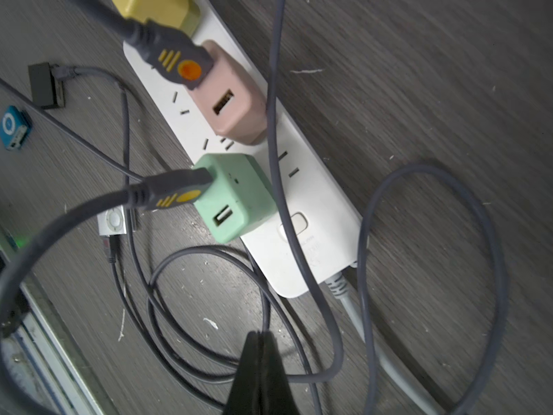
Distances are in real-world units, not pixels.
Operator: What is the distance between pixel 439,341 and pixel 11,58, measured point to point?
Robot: 49.6 cm
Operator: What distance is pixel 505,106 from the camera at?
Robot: 14.5 cm
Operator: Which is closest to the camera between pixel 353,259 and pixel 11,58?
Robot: pixel 353,259
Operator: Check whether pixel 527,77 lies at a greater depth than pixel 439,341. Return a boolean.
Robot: false
